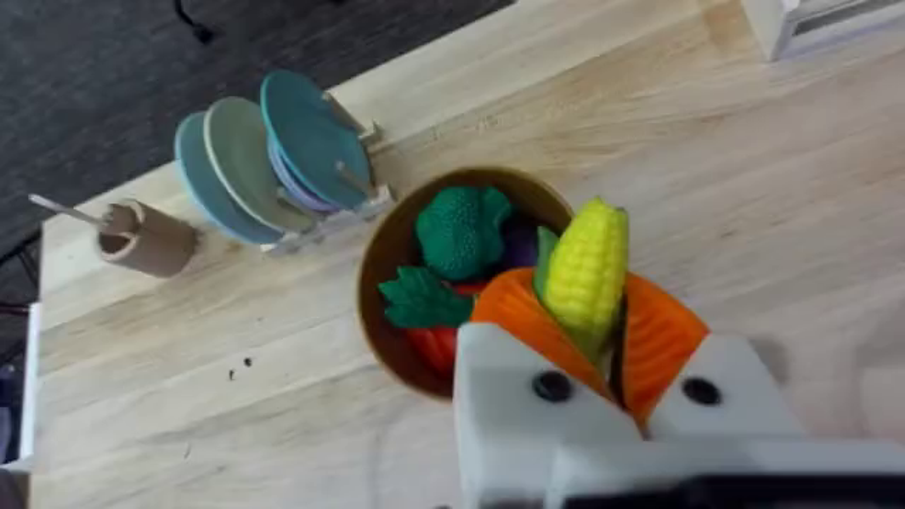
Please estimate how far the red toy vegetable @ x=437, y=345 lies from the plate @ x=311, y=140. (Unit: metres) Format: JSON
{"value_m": 0.176}
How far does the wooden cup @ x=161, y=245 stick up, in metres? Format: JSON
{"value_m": 0.057}
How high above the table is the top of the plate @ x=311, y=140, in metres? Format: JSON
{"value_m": 0.116}
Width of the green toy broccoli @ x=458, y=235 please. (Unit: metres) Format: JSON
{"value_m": 0.050}
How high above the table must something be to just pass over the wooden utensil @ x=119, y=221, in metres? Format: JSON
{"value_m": 0.089}
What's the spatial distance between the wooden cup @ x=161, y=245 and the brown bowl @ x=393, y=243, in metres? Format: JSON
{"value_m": 0.265}
